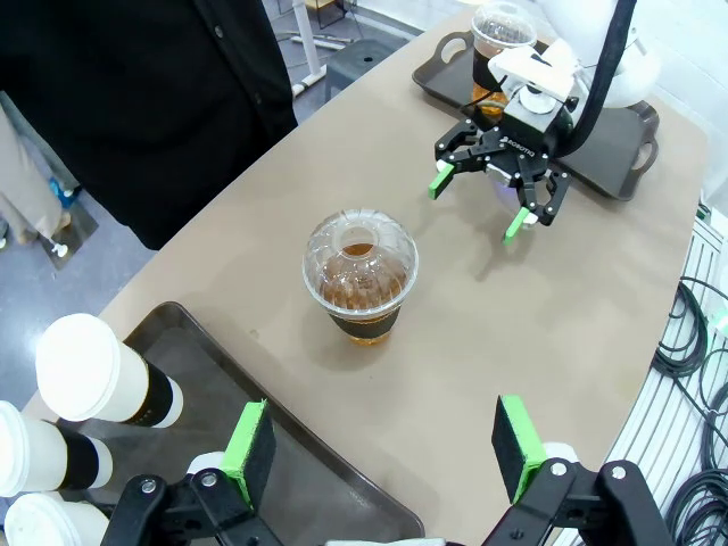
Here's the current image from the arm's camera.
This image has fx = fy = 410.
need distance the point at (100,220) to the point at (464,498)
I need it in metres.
1.84
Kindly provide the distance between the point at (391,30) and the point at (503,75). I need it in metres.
1.68
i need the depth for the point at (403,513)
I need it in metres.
0.35
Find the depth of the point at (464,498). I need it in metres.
0.37
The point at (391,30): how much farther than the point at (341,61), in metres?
0.28
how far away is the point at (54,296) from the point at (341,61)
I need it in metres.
1.57
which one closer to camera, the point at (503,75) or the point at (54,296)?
point at (503,75)
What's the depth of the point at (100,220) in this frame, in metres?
1.59
